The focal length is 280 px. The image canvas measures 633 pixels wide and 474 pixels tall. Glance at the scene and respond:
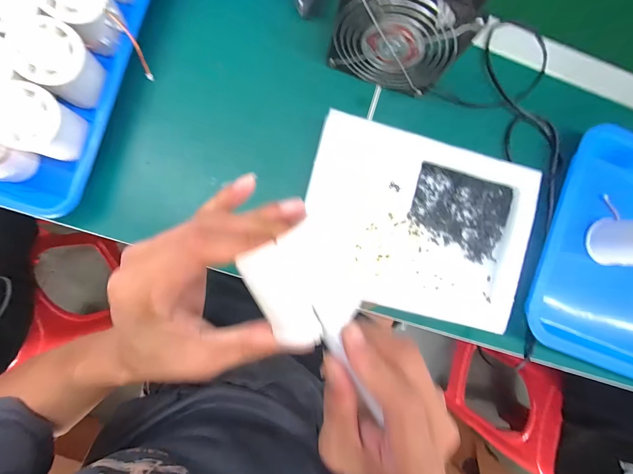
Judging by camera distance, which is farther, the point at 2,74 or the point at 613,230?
the point at 613,230

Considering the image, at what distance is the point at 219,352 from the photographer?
0.159 metres

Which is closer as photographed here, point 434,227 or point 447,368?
point 434,227

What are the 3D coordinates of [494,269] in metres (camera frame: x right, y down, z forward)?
(0.204, 0.038, 0.322)

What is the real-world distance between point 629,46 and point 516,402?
1204 millimetres

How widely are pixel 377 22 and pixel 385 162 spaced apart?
124mm

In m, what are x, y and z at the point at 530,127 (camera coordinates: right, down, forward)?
(0.253, -0.129, 0.332)

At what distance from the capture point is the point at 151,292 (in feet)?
0.440

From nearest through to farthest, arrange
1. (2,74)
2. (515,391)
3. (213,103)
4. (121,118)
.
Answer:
(2,74) → (121,118) → (213,103) → (515,391)

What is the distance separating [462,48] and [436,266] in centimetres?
21.1

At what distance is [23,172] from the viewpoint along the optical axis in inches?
11.06

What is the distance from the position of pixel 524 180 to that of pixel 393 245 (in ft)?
0.563

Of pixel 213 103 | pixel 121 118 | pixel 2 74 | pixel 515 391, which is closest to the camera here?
pixel 2 74

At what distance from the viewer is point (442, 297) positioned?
0.319 m

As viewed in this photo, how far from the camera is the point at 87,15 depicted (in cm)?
24.9

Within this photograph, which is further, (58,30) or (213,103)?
(213,103)

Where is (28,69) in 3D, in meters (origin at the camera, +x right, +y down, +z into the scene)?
(-0.244, -0.142, 0.238)

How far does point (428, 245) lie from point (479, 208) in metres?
0.075

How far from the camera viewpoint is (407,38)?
258 millimetres

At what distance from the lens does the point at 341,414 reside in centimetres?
16.6

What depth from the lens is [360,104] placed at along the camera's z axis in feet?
1.084

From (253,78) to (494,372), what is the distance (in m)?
1.367

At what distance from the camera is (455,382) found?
999 millimetres
